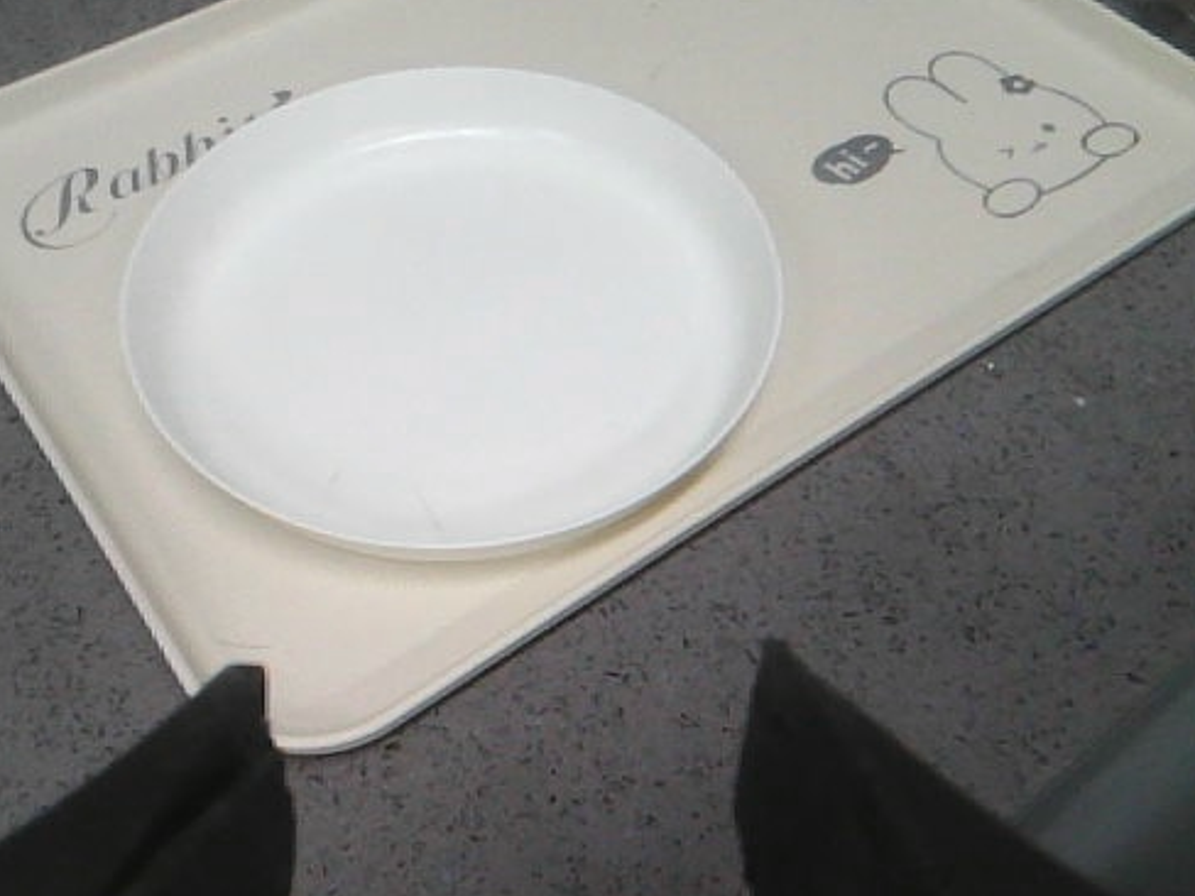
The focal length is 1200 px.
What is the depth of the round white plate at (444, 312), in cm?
33.1
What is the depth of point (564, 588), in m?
0.300
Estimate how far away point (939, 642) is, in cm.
29.3
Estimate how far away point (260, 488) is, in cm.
31.4
